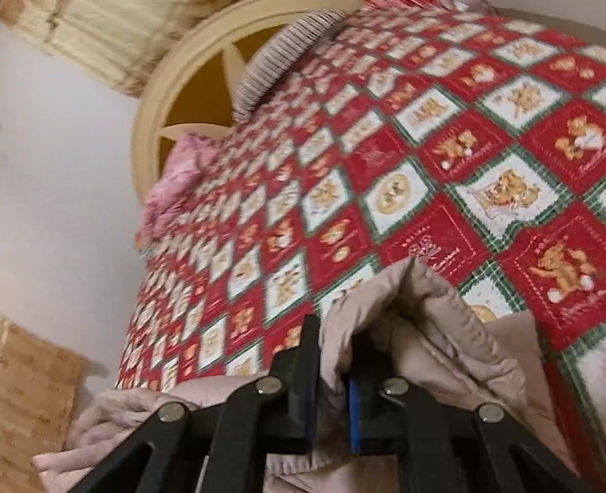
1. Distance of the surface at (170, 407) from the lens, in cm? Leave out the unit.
6.6
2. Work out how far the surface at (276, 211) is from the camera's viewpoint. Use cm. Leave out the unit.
57.0
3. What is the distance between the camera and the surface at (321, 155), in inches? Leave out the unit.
21.9
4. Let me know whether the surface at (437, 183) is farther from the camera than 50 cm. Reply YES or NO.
NO
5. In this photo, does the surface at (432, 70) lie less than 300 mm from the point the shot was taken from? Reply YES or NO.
NO
